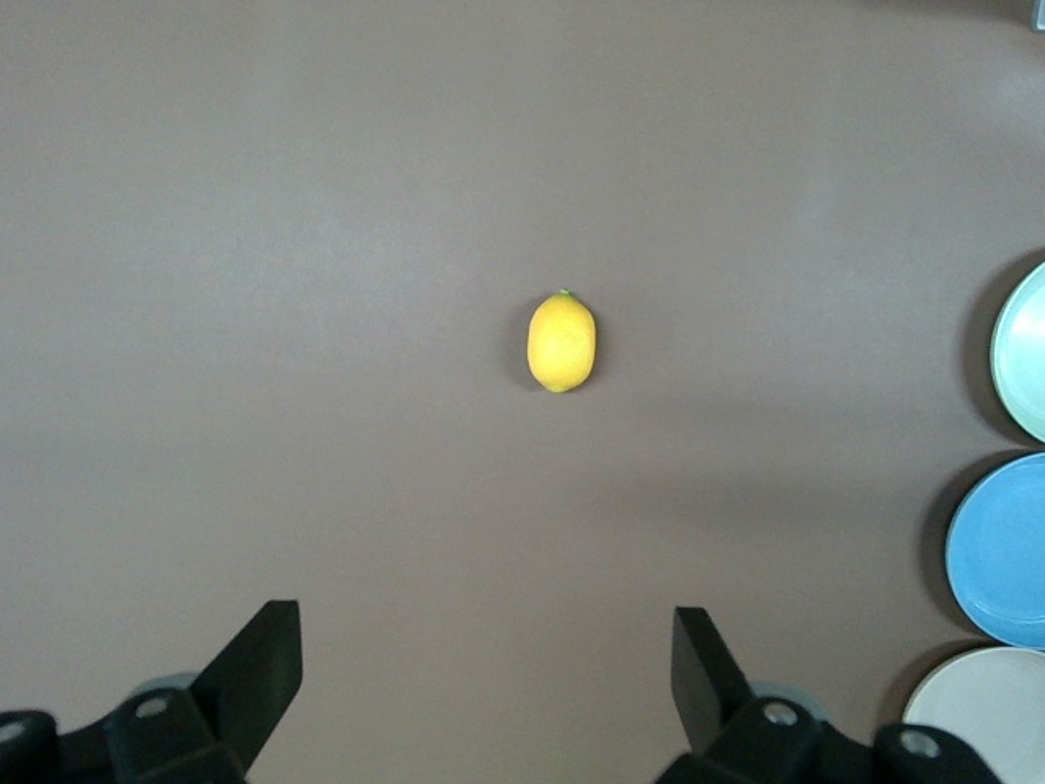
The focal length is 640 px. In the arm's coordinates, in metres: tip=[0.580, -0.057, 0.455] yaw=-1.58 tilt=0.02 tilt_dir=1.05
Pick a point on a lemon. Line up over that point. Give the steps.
Lemon: at (560, 347)
Spot straight below the gripper: (525, 425)
Offset right in the image ≈ 0.033 m
Offset up in the image ≈ 0.075 m
Image right, in the arm's axes = (cos(yaw), sin(yaw)) = (cos(-1.58), sin(-1.58)) = (-0.009, -1.000)
Image up, in the arm's axes = (-sin(yaw), cos(yaw)) = (1.000, -0.009)
Move = offset right * image right + offset up * image up = 0.033 * (-0.009, -1.000) + 0.075 * (1.000, -0.009) = (0.075, -0.034) m
New position = tip + move = (0.580, -0.057) + (0.075, -0.034) = (0.655, -0.091) m
Length of the move = sqrt(0.075^2 + (-0.034)^2) = 0.082 m
Lined up to begin with (within 0.02 m)? 0.082 >= 0.02, so no
